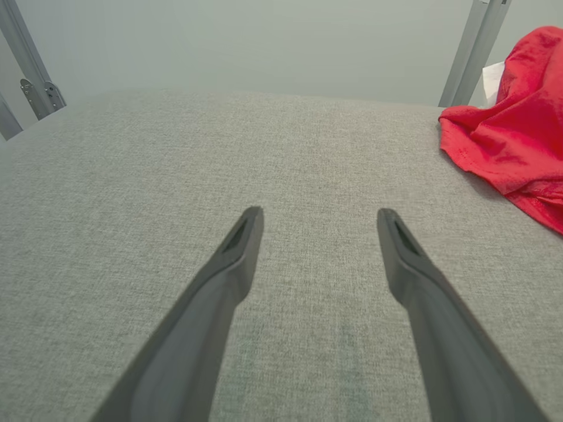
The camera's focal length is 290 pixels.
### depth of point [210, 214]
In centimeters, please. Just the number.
20.8

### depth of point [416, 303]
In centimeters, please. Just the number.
7.4

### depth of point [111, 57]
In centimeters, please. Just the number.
68.5

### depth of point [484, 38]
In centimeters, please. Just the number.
53.6

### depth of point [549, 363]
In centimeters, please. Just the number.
13.1

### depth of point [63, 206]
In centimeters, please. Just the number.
22.1

